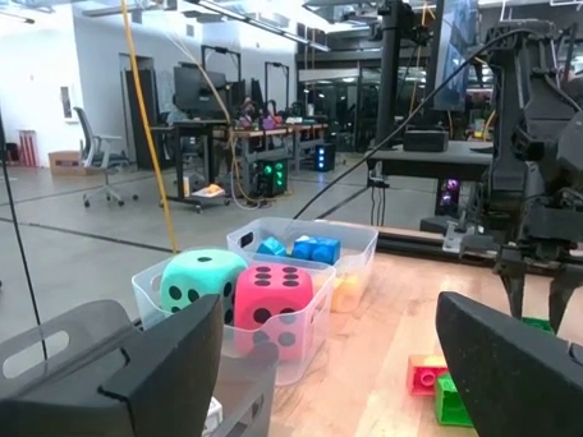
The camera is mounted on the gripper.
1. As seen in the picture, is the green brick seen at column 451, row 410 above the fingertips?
No.
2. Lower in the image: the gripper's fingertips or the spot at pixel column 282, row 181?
The gripper's fingertips are lower in the image.
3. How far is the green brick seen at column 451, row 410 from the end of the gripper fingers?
Close to 31 centimeters.
